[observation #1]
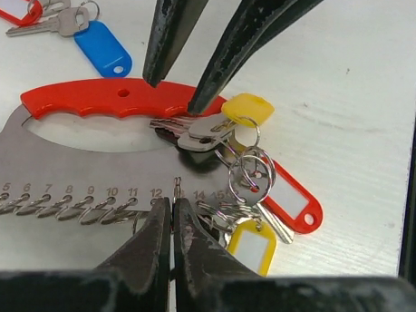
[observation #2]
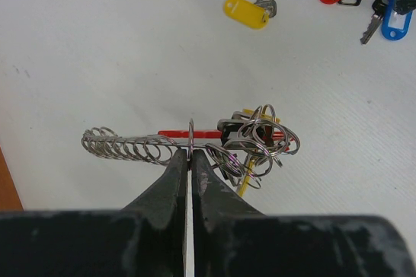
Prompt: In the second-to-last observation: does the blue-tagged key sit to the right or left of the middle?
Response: Left.

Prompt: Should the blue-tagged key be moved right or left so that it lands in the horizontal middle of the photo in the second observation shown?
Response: Left.

